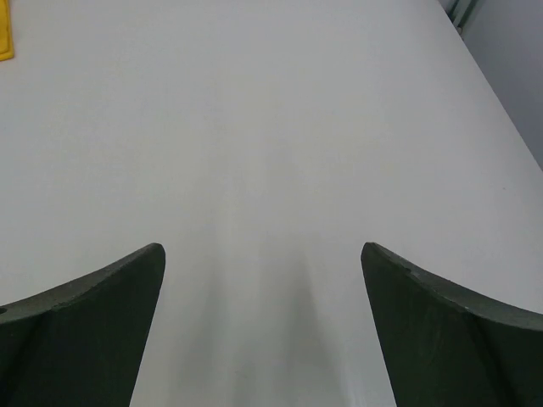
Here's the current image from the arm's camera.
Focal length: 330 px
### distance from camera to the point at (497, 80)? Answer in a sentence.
In camera coordinates, the point at (497, 80) has a depth of 0.380 meters.

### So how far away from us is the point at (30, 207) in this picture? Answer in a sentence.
Looking through the camera, the point at (30, 207) is about 0.243 meters away.

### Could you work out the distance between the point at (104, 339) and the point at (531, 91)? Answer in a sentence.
The estimated distance from the point at (531, 91) to the point at (104, 339) is 0.437 meters.

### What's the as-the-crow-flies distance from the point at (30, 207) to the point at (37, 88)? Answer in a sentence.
A straight line from the point at (30, 207) to the point at (37, 88) would be 0.138 meters long.

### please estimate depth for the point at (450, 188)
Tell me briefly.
The point at (450, 188) is at a depth of 0.277 meters.

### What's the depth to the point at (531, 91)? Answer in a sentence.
The distance from the camera to the point at (531, 91) is 0.345 meters.

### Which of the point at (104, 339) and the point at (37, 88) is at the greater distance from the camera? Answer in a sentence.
Comparing how far the point at (104, 339) and the point at (37, 88) are from the camera, the farther is the point at (37, 88).

